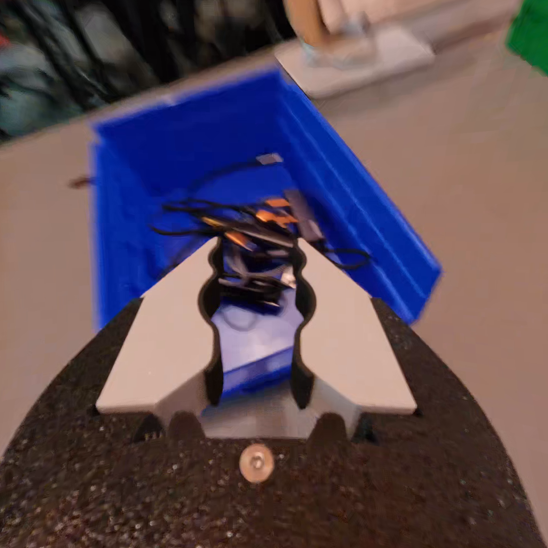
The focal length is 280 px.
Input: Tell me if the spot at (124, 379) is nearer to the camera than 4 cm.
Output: no
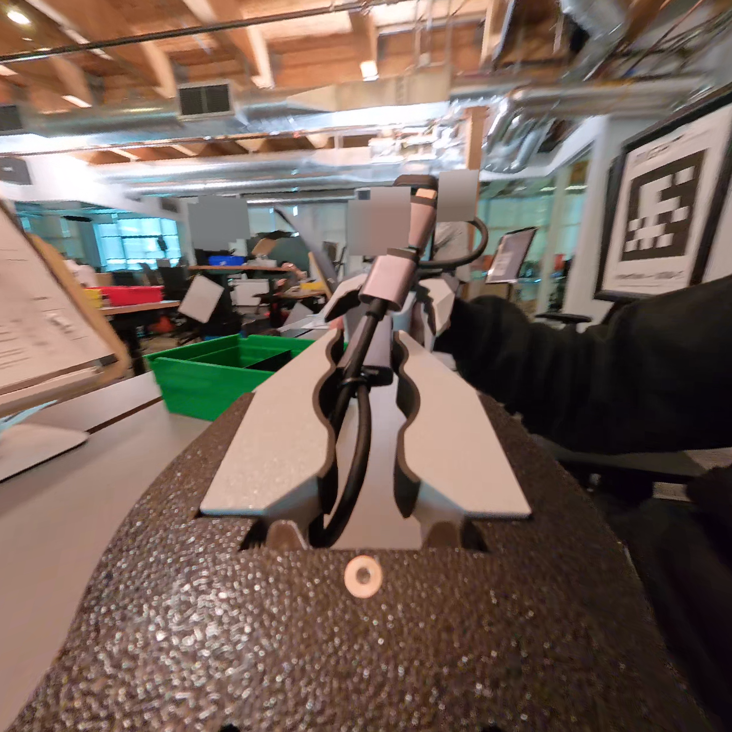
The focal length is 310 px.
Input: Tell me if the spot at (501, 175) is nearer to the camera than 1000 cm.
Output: yes
